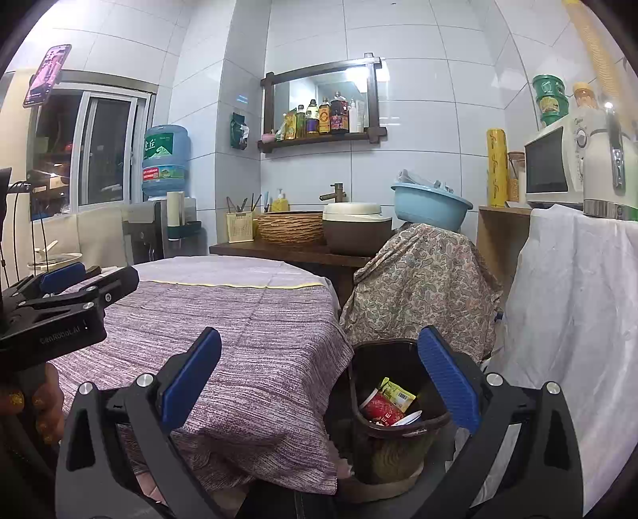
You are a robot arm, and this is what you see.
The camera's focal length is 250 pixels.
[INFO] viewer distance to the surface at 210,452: 18.7 centimeters
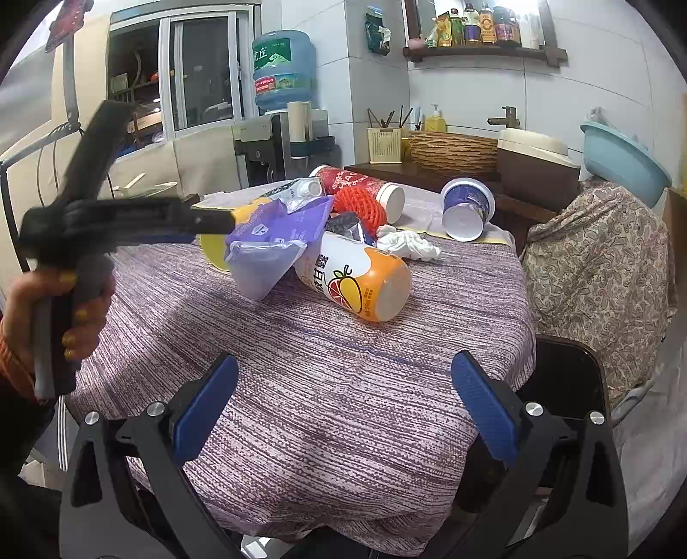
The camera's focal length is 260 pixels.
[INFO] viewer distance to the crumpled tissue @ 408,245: 29.4 centimeters
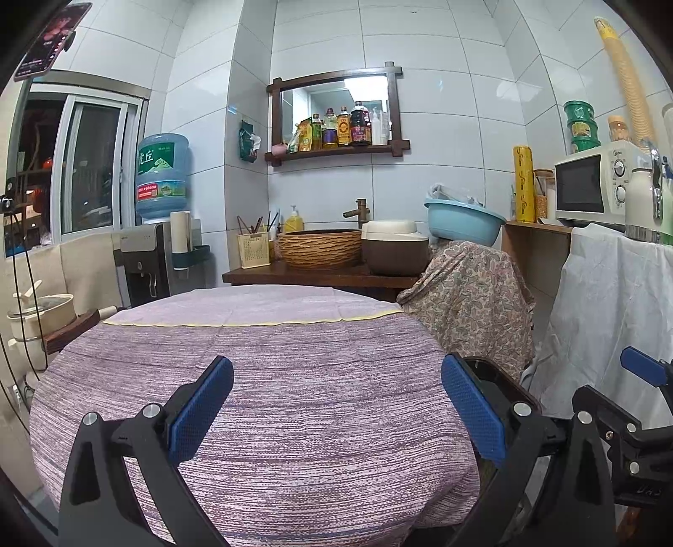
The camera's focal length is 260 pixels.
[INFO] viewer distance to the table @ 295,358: 37.9 centimeters
